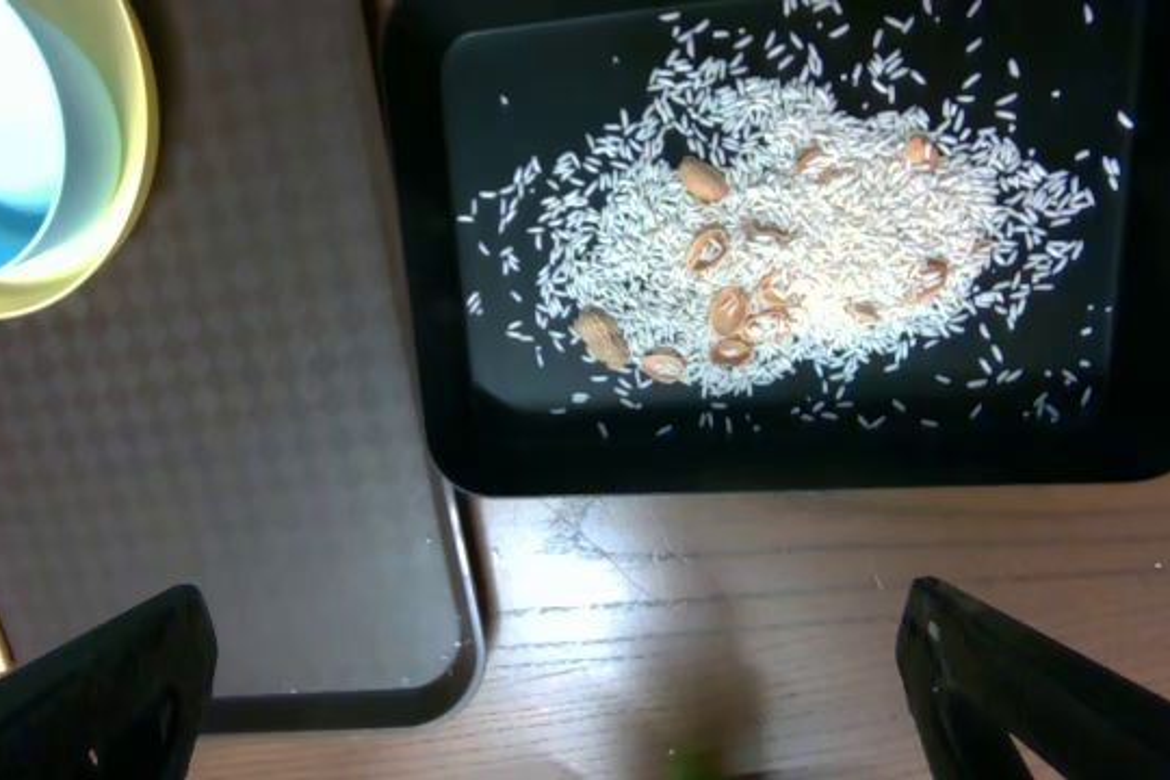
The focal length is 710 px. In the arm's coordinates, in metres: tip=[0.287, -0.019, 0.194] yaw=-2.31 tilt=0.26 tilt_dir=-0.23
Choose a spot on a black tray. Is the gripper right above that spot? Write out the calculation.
Black tray: at (1147, 63)
Where the gripper would land: (609, 374)
Gap right in the picture ~ 0.184 m
Gap up in the picture ~ 0.115 m
Picture right, in the arm's axes = (cos(yaw), sin(yaw)) = (cos(-2.31), sin(-2.31)) = (-0.674, -0.739)
Picture up, in the arm's axes = (-sin(yaw), cos(yaw)) = (0.739, -0.674)
Move = gap right * picture right + gap up * picture up = 0.184 * (-0.674, -0.739) + 0.115 * (0.739, -0.674) = (-0.039, -0.213) m
Target = tip + move = (0.287, -0.019) + (-0.039, -0.213) = (0.248, -0.232) m
Length of the move = sqrt((-0.039)**2 + (-0.213)**2) = 0.217 m
Lined up (within 0.02 m)? 0.217 >= 0.02, so no
